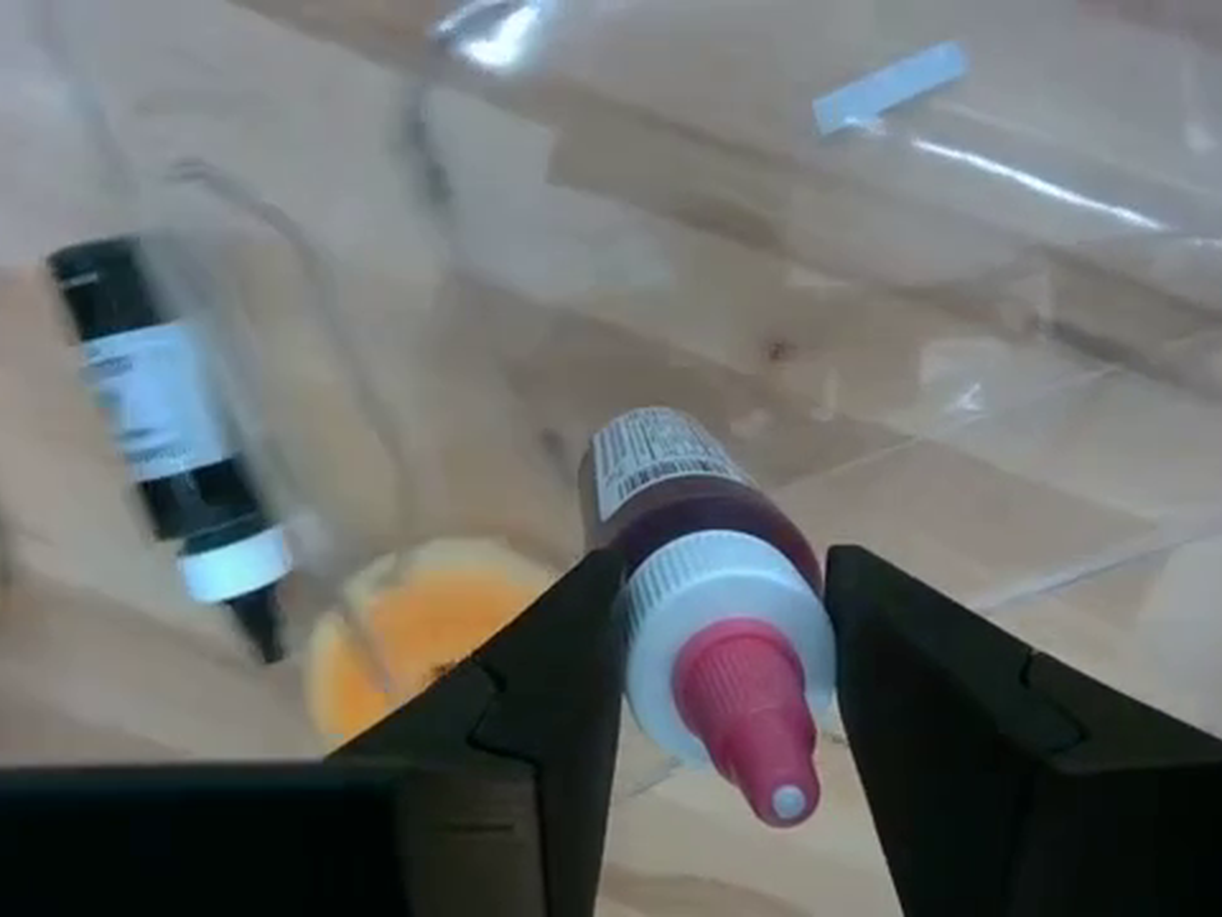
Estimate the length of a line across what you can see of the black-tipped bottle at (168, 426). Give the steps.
True span ≈ 12.1 cm
Opposite edges: (84, 244), (276, 658)
Apparent span = √((276 − 84)² + (658 − 244)²) = 456 px
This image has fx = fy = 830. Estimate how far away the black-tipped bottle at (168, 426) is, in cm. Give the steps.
Depth = focal length × true span / apparent span = 830 × 12.1 / 456 = 22.0 cm
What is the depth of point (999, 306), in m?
0.221
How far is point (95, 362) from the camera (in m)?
0.208
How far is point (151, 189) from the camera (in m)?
0.228
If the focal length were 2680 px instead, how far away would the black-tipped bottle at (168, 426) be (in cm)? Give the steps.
Depth = focal length × true span / apparent span = 2680 × 12.1 / 456 = 71.1 cm
